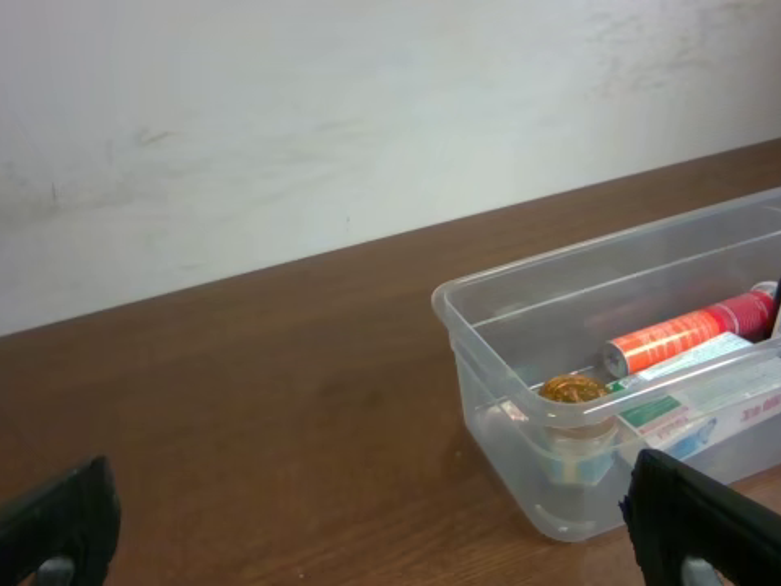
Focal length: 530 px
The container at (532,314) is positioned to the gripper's right.
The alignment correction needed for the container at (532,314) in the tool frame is 105 mm right and 97 mm down.
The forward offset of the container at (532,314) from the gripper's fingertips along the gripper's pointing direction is 244 mm.
